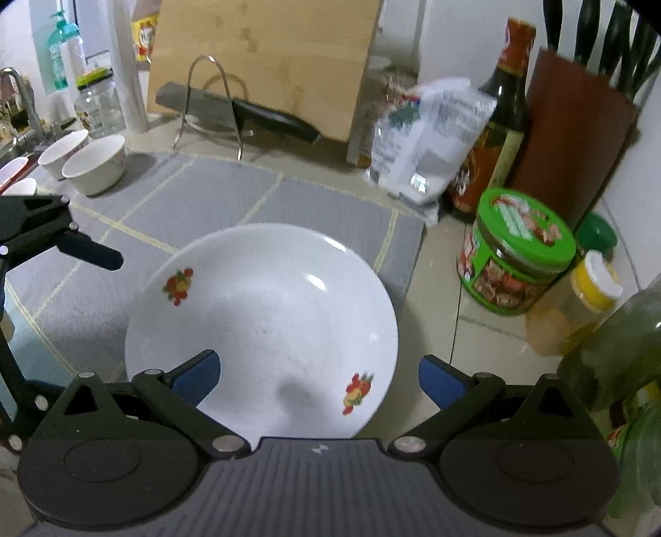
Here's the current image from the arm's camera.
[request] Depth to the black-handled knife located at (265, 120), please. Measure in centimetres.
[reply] Approx. 33.2 cm
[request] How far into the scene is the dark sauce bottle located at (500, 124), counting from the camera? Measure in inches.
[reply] Approx. 9.1 in
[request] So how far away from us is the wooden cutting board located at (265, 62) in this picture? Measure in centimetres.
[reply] Approx. 31.2 cm
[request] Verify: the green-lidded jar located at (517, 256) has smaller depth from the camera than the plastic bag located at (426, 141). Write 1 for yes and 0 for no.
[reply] 1
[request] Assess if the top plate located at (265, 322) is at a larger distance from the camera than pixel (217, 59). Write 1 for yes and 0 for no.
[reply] 0
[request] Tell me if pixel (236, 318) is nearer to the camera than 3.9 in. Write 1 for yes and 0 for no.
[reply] 0
